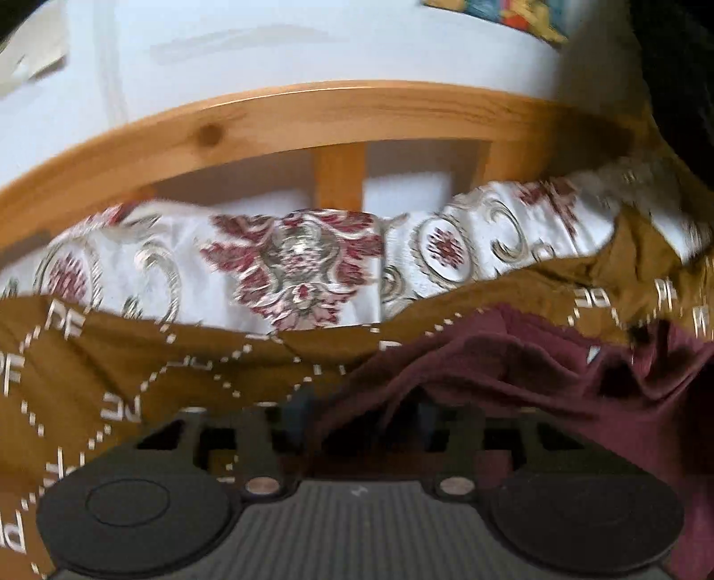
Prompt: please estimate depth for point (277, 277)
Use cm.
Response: 25.6 centimetres

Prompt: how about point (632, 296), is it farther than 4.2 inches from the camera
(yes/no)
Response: yes

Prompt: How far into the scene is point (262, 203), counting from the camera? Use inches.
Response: 10.5 inches

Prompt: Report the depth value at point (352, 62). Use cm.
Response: 26.0 centimetres

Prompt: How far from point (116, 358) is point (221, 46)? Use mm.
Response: 267 millimetres

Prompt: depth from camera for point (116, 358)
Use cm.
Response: 16.9 centimetres

